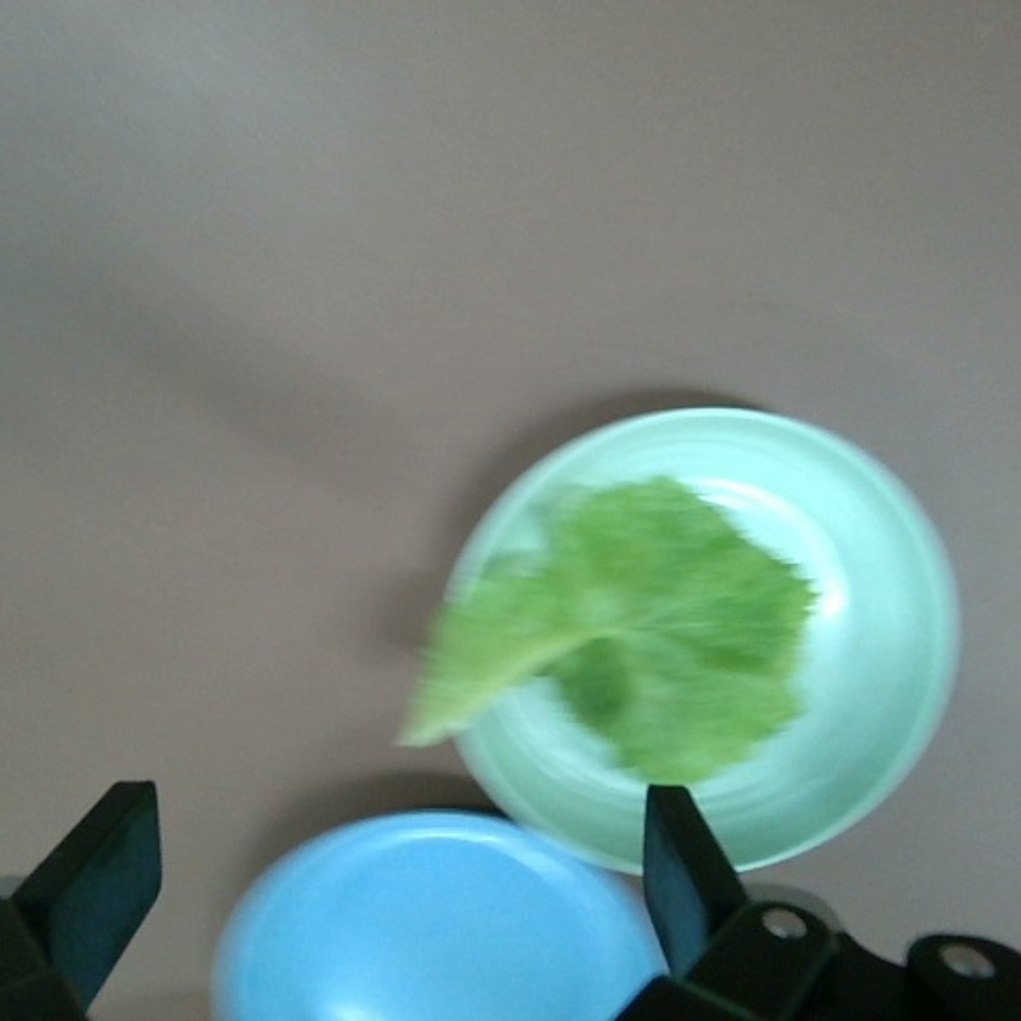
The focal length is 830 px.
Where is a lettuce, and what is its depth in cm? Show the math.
Location: (662, 622)
Endpoints: (454, 598), (799, 652)
Span in the image = sqrt((799 - 454)^2 + (652 - 598)^2) = 349 px
Real span ≈ 14.3 cm
Depth = focal length * real span / span in the image = 830 * 14.3 / 349 = 34.0 cm
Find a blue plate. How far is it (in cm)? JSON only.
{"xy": [415, 915], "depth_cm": 37.8}
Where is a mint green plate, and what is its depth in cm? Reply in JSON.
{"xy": [798, 488], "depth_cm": 32.4}
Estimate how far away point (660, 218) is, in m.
0.317
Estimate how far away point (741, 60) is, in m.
0.304
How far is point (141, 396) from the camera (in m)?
0.339
